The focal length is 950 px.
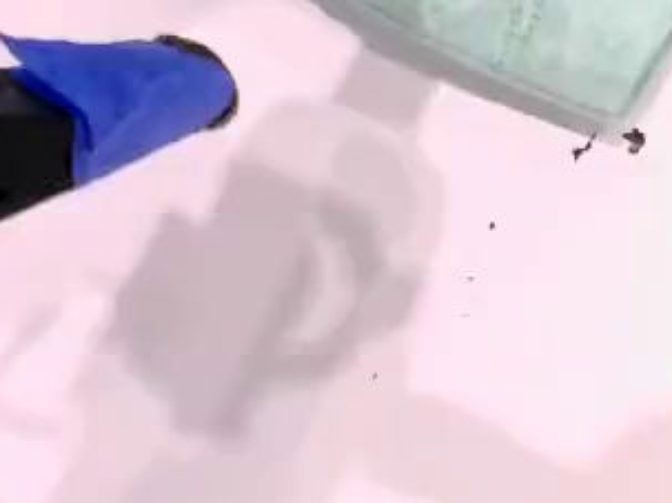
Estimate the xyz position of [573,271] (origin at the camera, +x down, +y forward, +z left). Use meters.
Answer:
(0.003, 0.150, -0.036)

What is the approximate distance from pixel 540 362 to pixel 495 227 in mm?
24

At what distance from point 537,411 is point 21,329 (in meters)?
0.110

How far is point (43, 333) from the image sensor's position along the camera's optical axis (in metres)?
0.202

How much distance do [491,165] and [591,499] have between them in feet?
0.187

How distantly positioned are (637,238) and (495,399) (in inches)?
1.44

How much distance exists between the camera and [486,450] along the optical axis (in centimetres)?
16.0

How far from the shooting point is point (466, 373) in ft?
0.523

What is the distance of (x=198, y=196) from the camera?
7.14 inches

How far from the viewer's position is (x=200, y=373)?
7.27 inches

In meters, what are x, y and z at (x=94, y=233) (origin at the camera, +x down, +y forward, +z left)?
(-0.004, 0.194, 0.049)

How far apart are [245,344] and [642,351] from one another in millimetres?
70

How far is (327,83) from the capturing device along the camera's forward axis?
169mm

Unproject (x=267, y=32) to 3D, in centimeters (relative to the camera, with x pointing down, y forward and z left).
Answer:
(-4.6, 17.5, 1.3)

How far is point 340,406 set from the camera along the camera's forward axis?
172mm

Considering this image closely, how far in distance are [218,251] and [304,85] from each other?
0.038 m

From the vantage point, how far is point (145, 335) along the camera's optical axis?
0.189 metres

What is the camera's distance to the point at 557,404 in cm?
15.3
